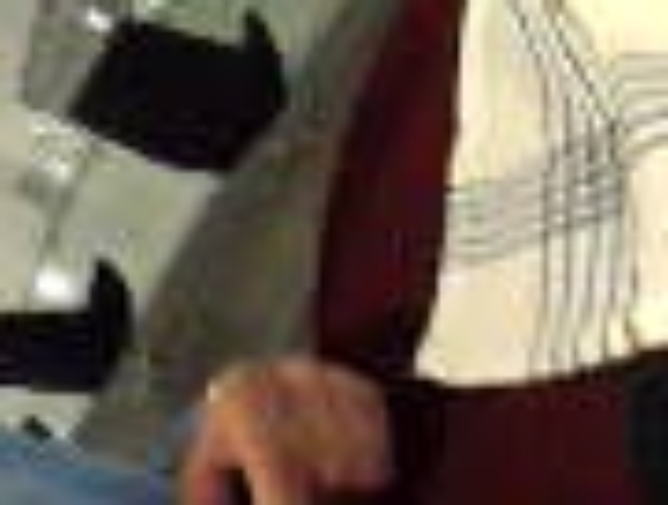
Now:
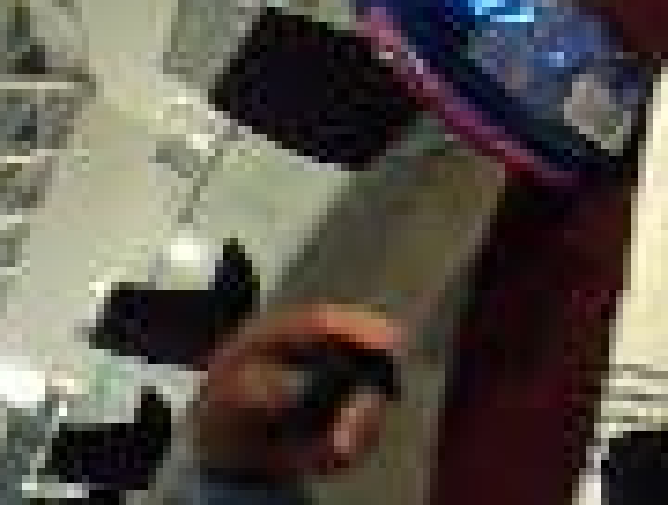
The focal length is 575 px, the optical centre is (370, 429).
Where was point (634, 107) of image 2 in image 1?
[446, 16]
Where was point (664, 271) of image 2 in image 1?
[477, 117]
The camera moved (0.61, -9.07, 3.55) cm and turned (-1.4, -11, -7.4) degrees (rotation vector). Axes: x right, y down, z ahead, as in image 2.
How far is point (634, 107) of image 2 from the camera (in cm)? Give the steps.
Same point in image 1: (446, 16)
Lens distortion: too large to triangulate
Depth ~ 24.5 cm
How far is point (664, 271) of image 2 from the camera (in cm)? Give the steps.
Same point in image 1: (477, 117)
Lens distortion: too large to triangulate
Depth ~ 21.5 cm
